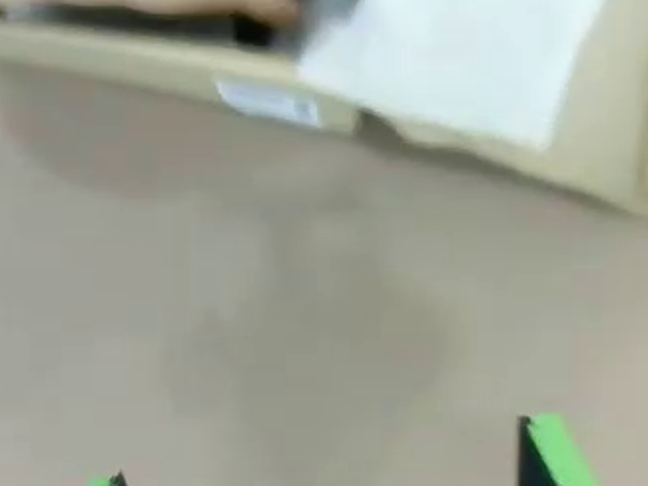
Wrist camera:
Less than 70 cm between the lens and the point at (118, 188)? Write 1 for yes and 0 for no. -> 1
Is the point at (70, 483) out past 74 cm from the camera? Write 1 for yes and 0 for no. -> 0
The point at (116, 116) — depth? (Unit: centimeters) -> 42.4
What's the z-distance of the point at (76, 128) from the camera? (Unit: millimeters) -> 425
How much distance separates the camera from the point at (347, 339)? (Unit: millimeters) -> 420
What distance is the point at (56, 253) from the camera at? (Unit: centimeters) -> 42.6
